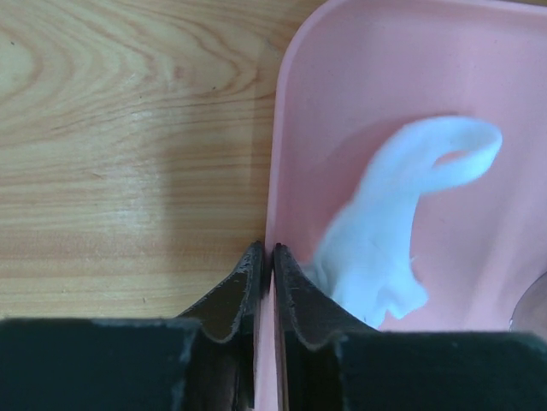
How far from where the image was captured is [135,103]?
0.13m

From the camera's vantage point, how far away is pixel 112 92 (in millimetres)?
124

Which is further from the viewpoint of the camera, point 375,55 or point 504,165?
point 504,165

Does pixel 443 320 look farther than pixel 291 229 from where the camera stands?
Yes

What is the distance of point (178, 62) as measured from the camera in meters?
0.12

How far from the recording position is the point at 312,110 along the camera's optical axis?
0.14 m

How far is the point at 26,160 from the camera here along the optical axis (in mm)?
126

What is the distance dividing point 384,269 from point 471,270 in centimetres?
4.7

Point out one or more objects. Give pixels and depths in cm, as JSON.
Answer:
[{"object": "dough", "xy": [402, 214], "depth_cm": 15.1}, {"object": "pink mat", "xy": [449, 77], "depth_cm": 14.1}]

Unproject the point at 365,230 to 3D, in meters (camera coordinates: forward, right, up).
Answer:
(0.150, 0.037, -0.010)

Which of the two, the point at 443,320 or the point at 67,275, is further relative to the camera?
the point at 443,320

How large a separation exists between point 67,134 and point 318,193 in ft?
0.30

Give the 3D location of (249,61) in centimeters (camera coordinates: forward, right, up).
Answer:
(12.9, -0.9, 5.0)

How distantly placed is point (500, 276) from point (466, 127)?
0.253 ft

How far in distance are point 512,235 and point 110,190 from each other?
173 millimetres

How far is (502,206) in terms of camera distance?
16.2 cm

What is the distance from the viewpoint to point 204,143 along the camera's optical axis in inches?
5.32

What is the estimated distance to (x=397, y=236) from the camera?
6.06 inches
